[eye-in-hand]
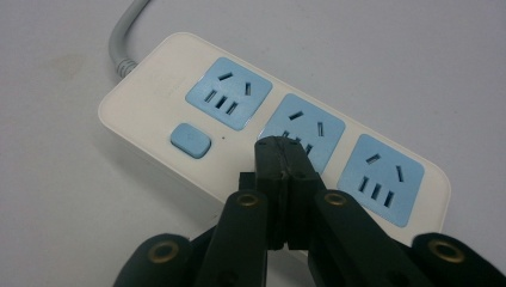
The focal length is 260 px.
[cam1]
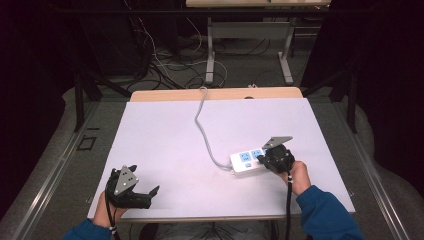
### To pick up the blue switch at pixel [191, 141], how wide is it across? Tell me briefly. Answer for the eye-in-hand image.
0.5 in or so.

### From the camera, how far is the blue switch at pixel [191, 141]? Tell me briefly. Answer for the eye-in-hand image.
It's 4.7 in away.

